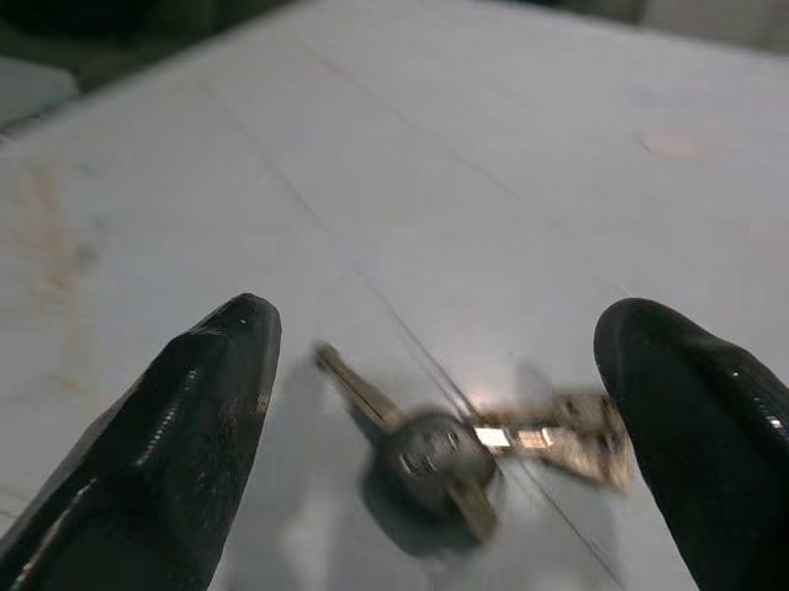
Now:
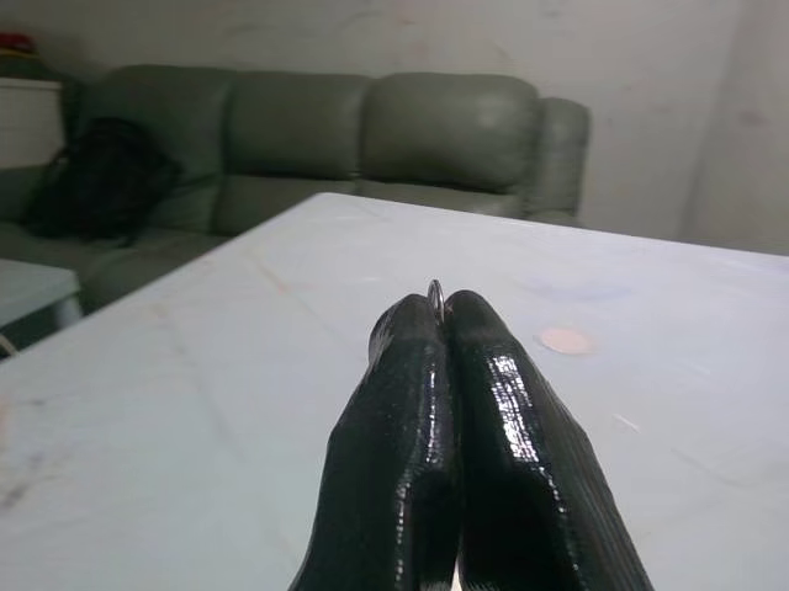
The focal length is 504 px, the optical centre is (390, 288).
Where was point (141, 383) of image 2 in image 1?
[195, 158]
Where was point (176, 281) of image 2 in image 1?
[208, 55]
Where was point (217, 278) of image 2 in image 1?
[256, 55]
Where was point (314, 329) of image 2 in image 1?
[382, 114]
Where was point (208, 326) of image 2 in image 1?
[259, 104]
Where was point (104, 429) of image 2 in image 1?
[165, 201]
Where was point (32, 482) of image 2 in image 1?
[99, 249]
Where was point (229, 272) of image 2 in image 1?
[269, 50]
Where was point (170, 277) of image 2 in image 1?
[200, 50]
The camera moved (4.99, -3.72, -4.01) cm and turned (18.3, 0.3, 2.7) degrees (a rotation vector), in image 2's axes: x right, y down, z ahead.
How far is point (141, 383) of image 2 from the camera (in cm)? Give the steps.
Same point in image 1: (195, 158)
Lens distortion: small
Without the rotation = (195, 158) rotated by (-18.3, -0.3, -2.7) degrees = (195, 331)
Parallax in x = 195 - 141 = 54 px
Pixels from centre = 195 - 390 = -195 px
Depth = (focal length * move right - pixels from centre * move ahead) / parallax = (504 * 4.99 - (-195) * (-4.01)) / 54 = (2514.96 - 781.95) / 54 = 1733.01 / 54 = 32.1 cm
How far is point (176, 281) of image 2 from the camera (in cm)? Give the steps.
Same point in image 1: (208, 55)
Lens distortion: small
Without the rotation = (208, 55) rotated by (-18.3, -0.3, -2.7) degrees = (214, 238)
Parallax in y = 238 - 281 = -43 px
Pixels from centre = 238 - 288 = -50 px
Depth = (focal length * move down - pixels from centre * move ahead) / parallax = (504 * (-3.72) - (-50) * (-4.01)) / (-43) = (-1874.88 - 200.5) / (-43) = -2075.38 / (-43) = 48.3 cm
